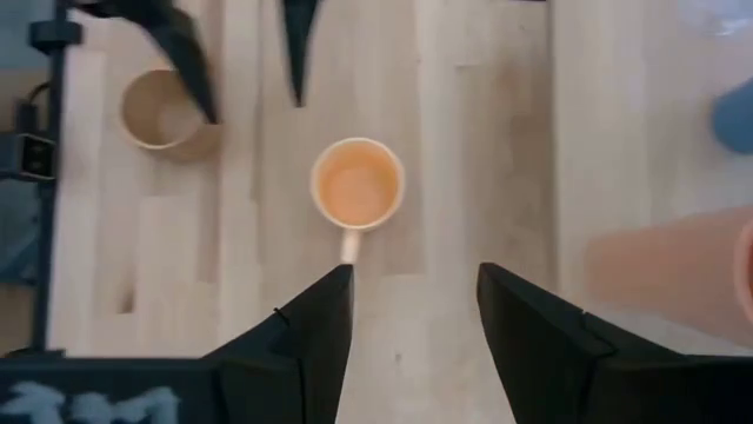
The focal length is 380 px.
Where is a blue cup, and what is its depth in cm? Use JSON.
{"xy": [733, 106], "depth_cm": 29.5}
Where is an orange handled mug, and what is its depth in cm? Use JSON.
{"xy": [357, 172], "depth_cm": 43.3}
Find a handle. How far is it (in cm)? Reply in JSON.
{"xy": [351, 237], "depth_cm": 35.9}
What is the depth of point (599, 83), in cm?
31.3
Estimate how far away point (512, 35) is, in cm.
47.2
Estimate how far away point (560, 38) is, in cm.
31.7
